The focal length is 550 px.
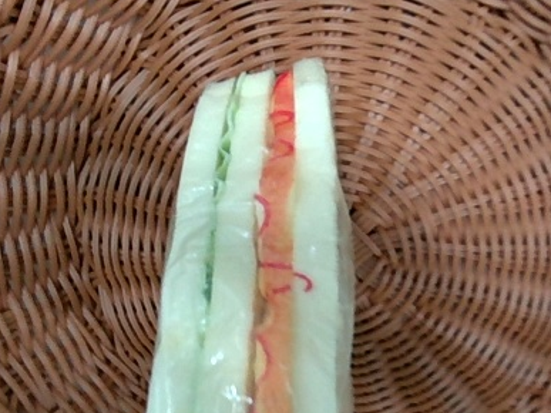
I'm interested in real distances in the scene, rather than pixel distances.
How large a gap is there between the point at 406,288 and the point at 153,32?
14.4cm

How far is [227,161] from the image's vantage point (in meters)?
0.182

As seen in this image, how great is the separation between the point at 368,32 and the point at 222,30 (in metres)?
0.056

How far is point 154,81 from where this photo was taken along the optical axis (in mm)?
229

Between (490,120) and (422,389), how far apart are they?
0.118m

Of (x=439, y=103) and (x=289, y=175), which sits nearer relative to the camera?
(x=289, y=175)

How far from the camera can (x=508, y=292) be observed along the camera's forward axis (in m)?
0.219

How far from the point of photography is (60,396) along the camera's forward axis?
0.233 metres

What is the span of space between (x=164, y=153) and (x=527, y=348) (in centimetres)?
17.2

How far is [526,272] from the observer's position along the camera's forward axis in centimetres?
21.6

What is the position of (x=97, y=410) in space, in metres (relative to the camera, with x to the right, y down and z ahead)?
(-0.077, 0.089, 0.241)

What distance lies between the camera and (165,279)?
0.164m

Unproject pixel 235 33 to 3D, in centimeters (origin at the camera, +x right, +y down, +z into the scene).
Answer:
(-1.5, -6.6, 22.2)

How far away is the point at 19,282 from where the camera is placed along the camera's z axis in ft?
0.756

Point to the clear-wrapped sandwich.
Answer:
(254, 321)

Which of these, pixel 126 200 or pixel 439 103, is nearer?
pixel 439 103

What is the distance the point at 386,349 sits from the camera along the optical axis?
0.233 metres

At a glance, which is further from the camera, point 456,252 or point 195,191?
point 456,252
